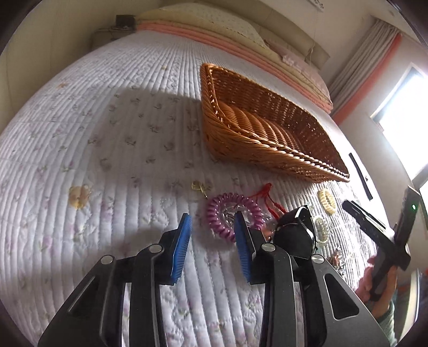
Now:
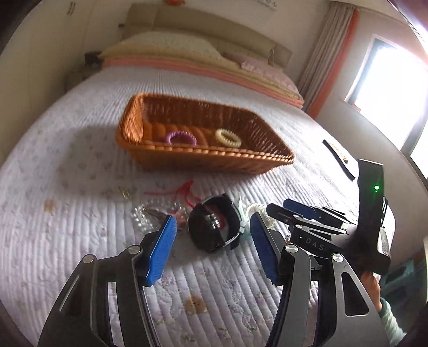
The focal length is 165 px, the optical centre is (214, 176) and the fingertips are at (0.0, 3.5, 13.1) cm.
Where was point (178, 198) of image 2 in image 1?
[259, 202]
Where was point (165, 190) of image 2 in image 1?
[244, 191]
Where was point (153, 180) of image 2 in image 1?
[229, 175]
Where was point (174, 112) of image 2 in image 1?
[242, 95]
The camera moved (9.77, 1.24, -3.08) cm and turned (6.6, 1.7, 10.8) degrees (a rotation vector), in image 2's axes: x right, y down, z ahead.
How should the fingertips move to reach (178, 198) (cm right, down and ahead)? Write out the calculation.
Match in image 1: (259, 202)
Lens distortion: small
With the camera's turn undone = (259, 202) rotated by (-6.6, -1.7, -10.8) degrees = (261, 213)
Disparity in x = 261 - 178 = 83 px
Pixels from centre = 261 - 214 = 47 px
Depth = (focal length * move right - pixels from centre * move ahead) / disparity = (165 * 9.77 - 47 * (-3.08)) / 83 = (1612.05 - (-144.76)) / 83 = 1756.81 / 83 = 21.2 cm
Right of the camera = (x - centre x) * depth / focal length = (178 - 214) * 21.2 / 165 = -4.6 cm
Down from the camera = (y - centre y) * depth / focal length = (198 - 176) * 21.2 / 165 = 2.8 cm
From the fingertips = (right, down, depth) - fingertips = (-4.6, 2.8, 21.2) - (0.0, 3.5, 13.1) = (-4.6, -0.7, 8.1) cm
Between the fingers? no
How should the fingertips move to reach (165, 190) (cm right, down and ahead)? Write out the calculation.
Match in image 1: (244, 191)
Lens distortion: small
With the camera's turn undone = (244, 191) rotated by (-6.6, -1.7, -10.8) degrees = (244, 205)
Disparity in x = 244 - 165 = 79 px
Pixels from centre = 244 - 214 = 30 px
Depth = (focal length * move right - pixels from centre * move ahead) / disparity = (165 * 9.77 - 30 * (-3.08)) / 79 = (1612.05 - (-92.4)) / 79 = 1704.45 / 79 = 21.6 cm
Right of the camera = (x - centre x) * depth / focal length = (165 - 214) * 21.6 / 165 = -6.4 cm
Down from the camera = (y - centre y) * depth / focal length = (190 - 176) * 21.6 / 165 = 1.8 cm
From the fingertips = (right, down, depth) - fingertips = (-6.4, 1.8, 21.6) - (0.0, 3.5, 13.1) = (-6.4, -1.7, 8.5) cm
Between the fingers? no
